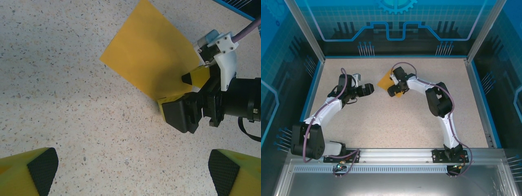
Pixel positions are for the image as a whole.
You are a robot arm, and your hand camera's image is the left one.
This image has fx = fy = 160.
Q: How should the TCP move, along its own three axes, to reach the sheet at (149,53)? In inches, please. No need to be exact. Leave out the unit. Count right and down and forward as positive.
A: (1, 0, 10)
